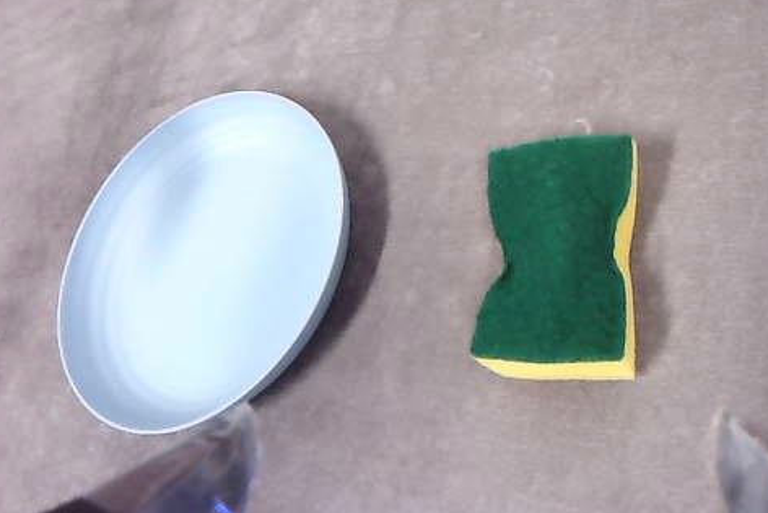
<question>The plate located at <200, 259> right of the gripper?</question>
<answer>No</answer>
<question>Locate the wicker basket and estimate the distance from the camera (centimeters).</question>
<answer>Not in view</answer>
<question>Depth of the sponge from the viewer?</question>
<answer>30.1 centimeters</answer>
